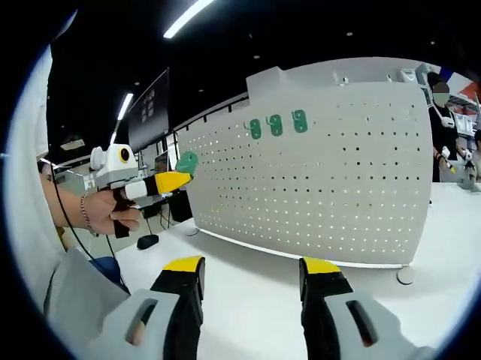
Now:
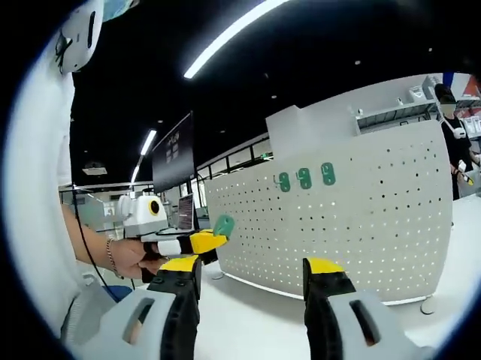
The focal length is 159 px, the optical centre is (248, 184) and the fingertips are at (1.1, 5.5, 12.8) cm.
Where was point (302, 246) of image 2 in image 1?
[273, 195]
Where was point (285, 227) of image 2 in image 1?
[256, 175]
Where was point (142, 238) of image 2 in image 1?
[112, 185]
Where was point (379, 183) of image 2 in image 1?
[353, 135]
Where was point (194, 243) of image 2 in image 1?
[158, 182]
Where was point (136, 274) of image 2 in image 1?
[109, 228]
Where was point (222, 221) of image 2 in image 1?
[186, 157]
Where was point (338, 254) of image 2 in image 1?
[310, 205]
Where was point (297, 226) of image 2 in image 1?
[268, 174]
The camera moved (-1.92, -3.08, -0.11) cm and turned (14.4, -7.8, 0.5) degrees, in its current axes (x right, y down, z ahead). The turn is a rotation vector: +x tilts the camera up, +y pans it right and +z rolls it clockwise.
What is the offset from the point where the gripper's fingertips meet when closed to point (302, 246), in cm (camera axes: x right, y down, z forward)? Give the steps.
In image 1: (273, 195)
Lens distortion: small
Without the rotation = (273, 195) rotated by (-14.4, 7.8, -0.5) degrees = (298, 238)
Disparity in y = 238 - 246 = -8 px, too small to triangulate
Depth by eye ≈ 32.8 cm
Right of the camera ≈ 12.2 cm
Down from the camera ≈ 14.1 cm
From the fingertips = (right, down, depth) - fingertips = (12.2, 14.1, 32.8) - (1.1, 5.5, 12.8) = (11.1, 8.6, 20.0) cm
Between the fingers? no
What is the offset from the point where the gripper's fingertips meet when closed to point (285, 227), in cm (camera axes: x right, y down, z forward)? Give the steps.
In image 1: (256, 175)
Lens distortion: too large to triangulate
Depth by eye ≈ 35.9 cm
Right of the camera ≈ 8.6 cm
Down from the camera ≈ 10.2 cm
From the fingertips = (right, down, depth) - fingertips = (8.6, 10.2, 35.9) - (1.1, 5.5, 12.8) = (7.5, 4.7, 23.1) cm
Between the fingers? no
